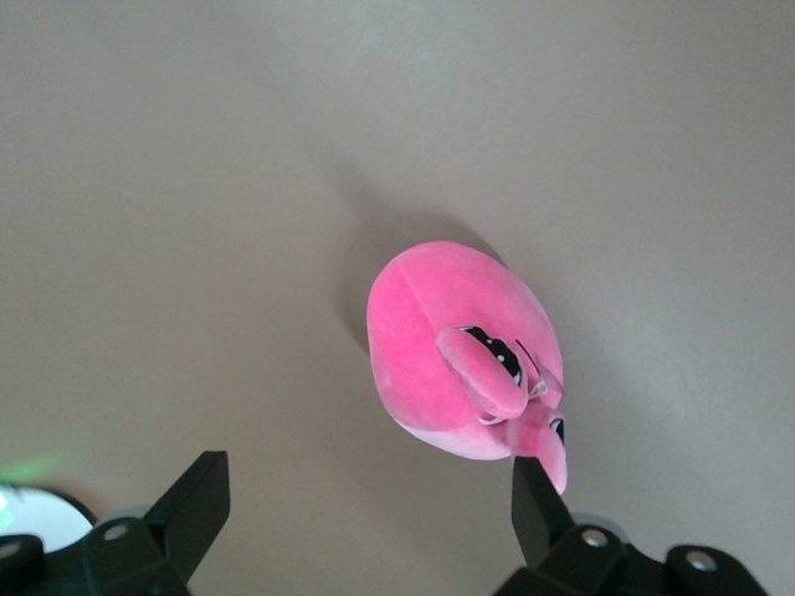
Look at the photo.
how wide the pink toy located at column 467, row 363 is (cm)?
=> Approximately 13.7 centimeters.
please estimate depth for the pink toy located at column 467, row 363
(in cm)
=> Somewhere near 25.8 centimeters.
